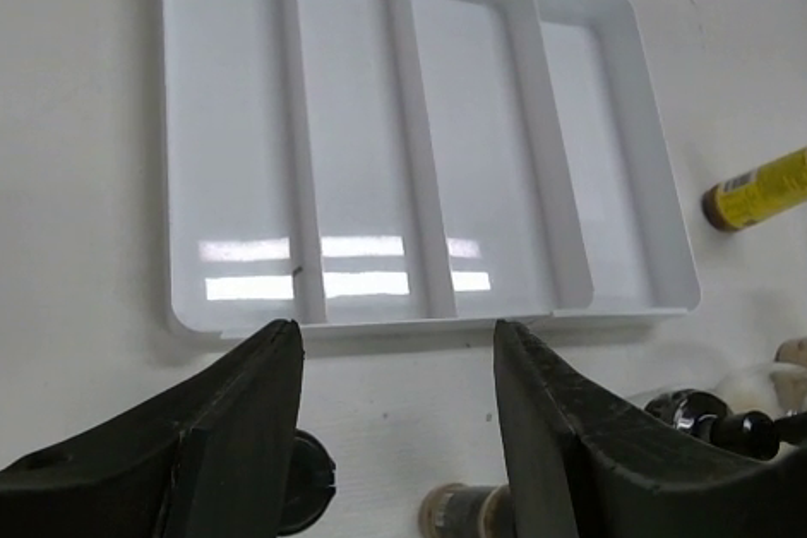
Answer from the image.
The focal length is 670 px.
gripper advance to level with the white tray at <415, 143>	26.4 centimeters
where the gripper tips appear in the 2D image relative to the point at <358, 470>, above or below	above
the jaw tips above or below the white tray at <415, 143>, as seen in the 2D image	below
